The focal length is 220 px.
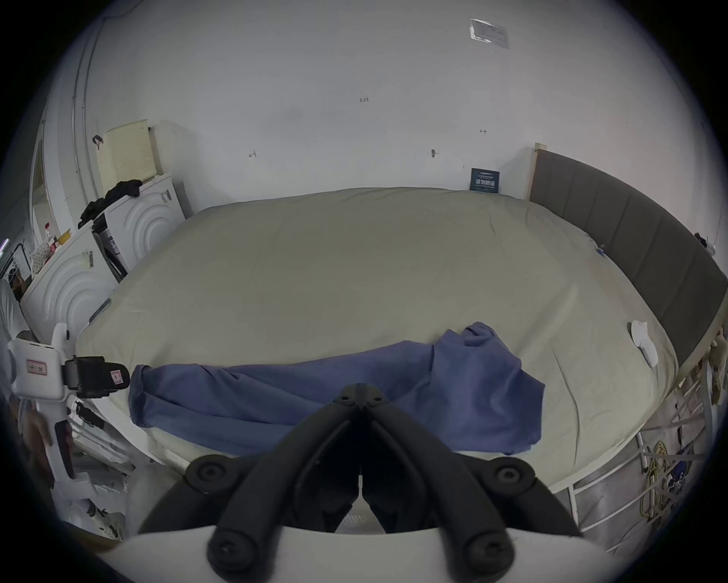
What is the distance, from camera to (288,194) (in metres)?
1.105

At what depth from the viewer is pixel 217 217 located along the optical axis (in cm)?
89.1

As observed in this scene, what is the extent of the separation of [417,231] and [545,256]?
0.387 meters

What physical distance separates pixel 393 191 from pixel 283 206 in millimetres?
506

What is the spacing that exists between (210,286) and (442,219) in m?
0.697

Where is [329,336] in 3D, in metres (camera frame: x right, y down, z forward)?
(-0.054, 0.069, 0.327)

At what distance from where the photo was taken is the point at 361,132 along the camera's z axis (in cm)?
88.1

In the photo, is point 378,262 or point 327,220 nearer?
point 378,262

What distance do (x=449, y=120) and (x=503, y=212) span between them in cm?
56.4

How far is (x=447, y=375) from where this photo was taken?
20.5 cm

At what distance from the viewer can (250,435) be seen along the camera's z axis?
19.6cm

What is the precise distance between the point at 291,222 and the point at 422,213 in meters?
0.452

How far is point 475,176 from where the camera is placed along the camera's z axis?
969mm

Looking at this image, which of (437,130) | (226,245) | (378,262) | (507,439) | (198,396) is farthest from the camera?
(437,130)

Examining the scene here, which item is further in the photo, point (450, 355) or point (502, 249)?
point (502, 249)

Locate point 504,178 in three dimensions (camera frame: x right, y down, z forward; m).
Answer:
(0.795, -0.640, 0.945)

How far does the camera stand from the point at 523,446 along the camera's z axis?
0.145 m

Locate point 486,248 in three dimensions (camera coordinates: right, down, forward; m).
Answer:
(0.321, -0.114, 0.500)

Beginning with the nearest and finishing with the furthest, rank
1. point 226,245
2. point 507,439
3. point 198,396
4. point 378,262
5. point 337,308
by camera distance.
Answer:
point 507,439, point 198,396, point 337,308, point 378,262, point 226,245

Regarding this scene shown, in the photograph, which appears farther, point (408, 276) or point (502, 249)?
point (502, 249)

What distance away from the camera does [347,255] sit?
0.502m

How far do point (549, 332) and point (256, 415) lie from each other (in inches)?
19.07

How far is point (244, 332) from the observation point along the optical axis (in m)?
0.337
